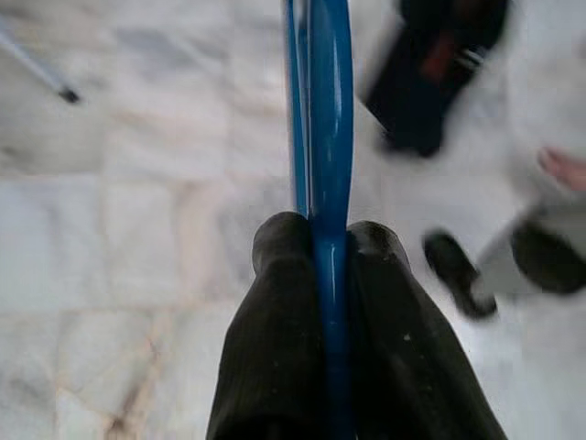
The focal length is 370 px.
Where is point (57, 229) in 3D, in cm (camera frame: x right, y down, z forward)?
(-51.5, 2.0, 79.1)

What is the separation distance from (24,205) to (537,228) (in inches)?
37.63

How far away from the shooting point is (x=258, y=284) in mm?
74

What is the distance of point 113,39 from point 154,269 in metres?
0.544

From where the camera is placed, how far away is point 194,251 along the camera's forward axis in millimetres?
767

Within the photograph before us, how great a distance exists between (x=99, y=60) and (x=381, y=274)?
0.983 m

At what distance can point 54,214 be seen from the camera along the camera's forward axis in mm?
801

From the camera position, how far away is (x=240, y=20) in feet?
2.785

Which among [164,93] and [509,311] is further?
[164,93]

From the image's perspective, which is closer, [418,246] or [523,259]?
[523,259]

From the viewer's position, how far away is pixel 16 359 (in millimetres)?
723

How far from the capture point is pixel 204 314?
74.5 centimetres

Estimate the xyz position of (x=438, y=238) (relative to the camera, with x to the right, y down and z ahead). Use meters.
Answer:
(0.279, 0.036, 0.724)

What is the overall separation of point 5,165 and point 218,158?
19.26 inches

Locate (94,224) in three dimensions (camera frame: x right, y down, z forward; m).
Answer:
(-0.430, 0.008, 0.785)

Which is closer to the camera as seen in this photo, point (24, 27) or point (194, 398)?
point (194, 398)

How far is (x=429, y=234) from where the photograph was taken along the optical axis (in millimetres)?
747

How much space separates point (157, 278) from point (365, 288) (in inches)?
29.82

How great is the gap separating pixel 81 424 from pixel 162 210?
43.4cm

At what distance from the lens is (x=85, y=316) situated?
73.5 centimetres

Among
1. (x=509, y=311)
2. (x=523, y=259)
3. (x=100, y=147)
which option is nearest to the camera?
(x=523, y=259)

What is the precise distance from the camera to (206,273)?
76.3 centimetres

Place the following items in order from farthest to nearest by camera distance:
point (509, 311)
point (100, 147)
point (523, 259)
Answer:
point (100, 147)
point (509, 311)
point (523, 259)
